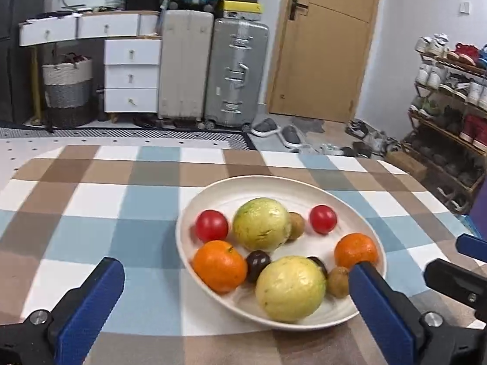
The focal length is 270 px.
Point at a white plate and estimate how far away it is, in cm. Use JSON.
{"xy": [224, 197], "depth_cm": 33.3}
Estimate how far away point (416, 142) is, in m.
1.78
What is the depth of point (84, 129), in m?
1.77
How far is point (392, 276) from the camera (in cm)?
26.6
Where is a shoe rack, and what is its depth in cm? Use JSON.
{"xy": [443, 61], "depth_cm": 151.0}
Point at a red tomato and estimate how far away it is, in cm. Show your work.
Position in the image: (324, 218)
Edge pixels: (313, 228), (332, 209)
Apparent size = √((332 - 313)² + (228 - 209)²) = 27 px
Actual size ≈ 3.2 cm
Depth = focal length · actual size / apparent size = 270 · 3.2 / 27 = 32.0 cm
